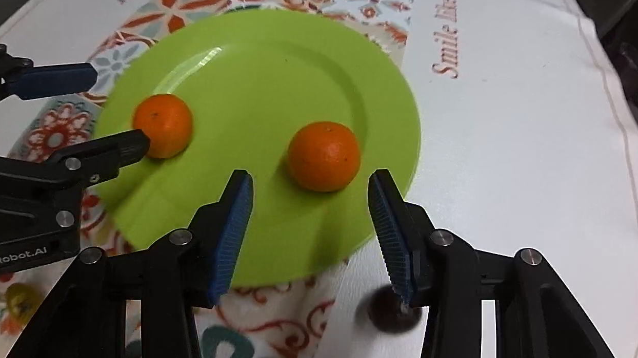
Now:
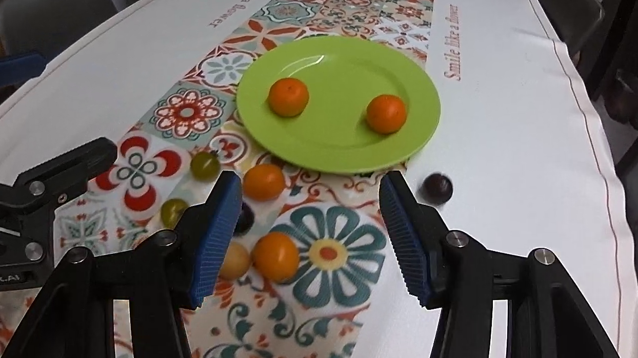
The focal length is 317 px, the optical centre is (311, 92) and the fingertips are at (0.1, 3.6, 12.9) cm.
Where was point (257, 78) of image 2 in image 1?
[132, 88]
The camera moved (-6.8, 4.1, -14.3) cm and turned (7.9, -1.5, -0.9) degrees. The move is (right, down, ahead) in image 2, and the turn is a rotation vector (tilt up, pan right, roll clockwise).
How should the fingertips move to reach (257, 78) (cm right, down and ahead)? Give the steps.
Match in image 1: (132, 88)
Lens distortion: too large to triangulate
Estimated depth ≈ 35.9 cm
Right of the camera = (x − centre x) × depth ÷ focal length = (257 − 311) × 35.9 ÷ 317 = -6.1 cm
Down from the camera = (y − centre y) × depth ÷ focal length = (78 − 92) × 35.9 ÷ 317 = -1.6 cm
Offset = (right, down, depth) − fingertips = (-6.1, -1.6, 35.9) − (0.1, 3.6, 12.9) = (-6.2, -5.2, 23.0) cm
Between the fingers? no
